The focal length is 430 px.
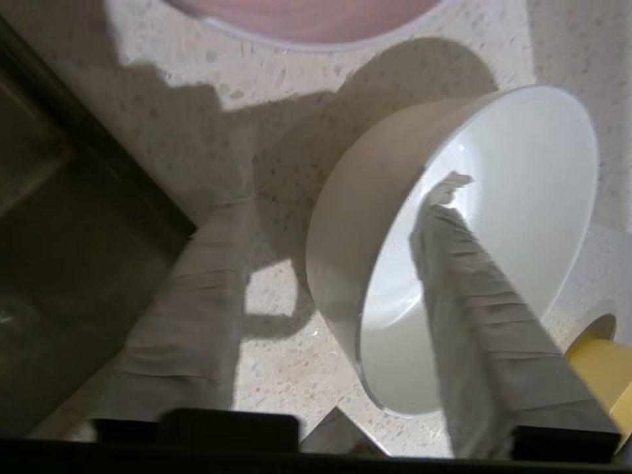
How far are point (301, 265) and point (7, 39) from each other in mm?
117

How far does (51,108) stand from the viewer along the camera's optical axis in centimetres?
11.4

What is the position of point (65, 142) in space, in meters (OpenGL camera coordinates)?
(-0.073, 0.028, -0.120)

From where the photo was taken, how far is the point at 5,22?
10.1cm

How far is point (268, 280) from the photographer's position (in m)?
0.161

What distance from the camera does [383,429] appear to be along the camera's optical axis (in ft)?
0.788

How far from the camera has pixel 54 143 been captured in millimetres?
119

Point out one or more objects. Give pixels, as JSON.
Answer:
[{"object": "white bowl", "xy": [503, 198]}, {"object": "pink bowl", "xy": [307, 16]}, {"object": "yellow cup", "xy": [615, 376]}, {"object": "speckled counter", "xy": [267, 79]}]

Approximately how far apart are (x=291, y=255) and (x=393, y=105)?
0.070 metres

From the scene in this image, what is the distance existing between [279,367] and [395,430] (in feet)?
0.357

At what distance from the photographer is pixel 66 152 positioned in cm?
12.1

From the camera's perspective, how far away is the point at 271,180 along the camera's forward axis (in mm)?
150

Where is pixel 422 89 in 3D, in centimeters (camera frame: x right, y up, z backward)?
(4.2, 5.9, -17.0)

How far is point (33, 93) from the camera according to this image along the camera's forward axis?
0.111 m

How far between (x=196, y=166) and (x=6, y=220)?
0.058m
